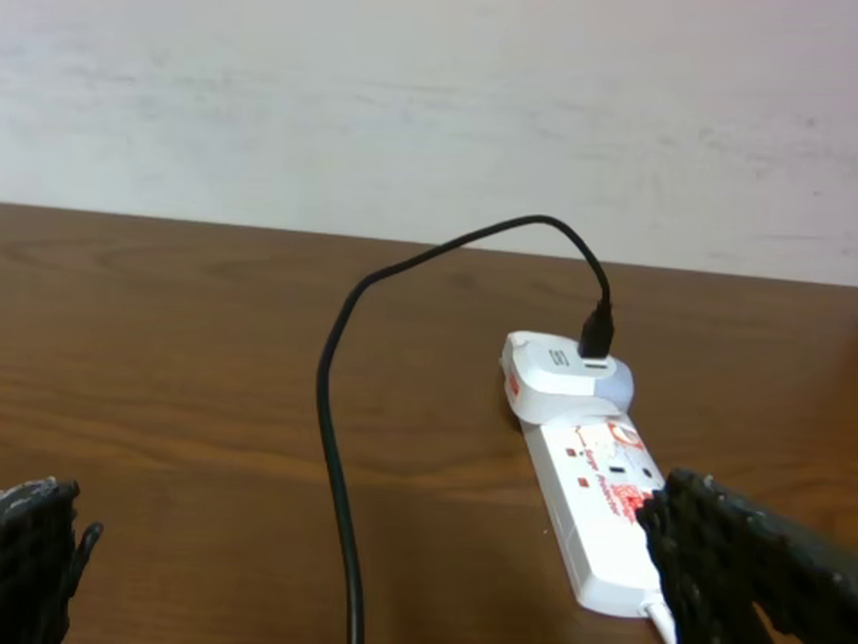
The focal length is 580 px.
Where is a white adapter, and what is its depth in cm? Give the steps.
Location: (567, 392)
Edge pixels: (546, 502), (655, 466)
Apparent size = √((655 - 546)² + (502 - 466)²) = 115 px
True size ≈ 6.7 cm
Depth = focal length × true size / apparent size = 580 × 6.7 / 115 = 33.8 cm
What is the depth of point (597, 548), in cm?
27.4
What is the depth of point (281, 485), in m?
0.320
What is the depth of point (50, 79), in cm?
55.5
